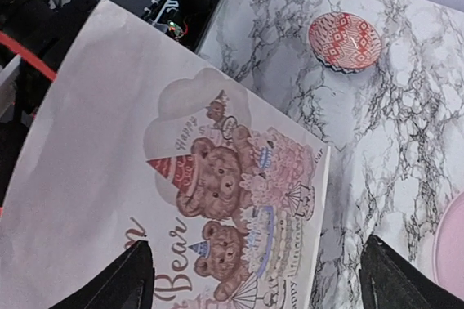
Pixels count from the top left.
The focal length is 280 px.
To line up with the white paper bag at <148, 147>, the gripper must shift left.
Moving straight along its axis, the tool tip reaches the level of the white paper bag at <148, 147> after 77 mm.
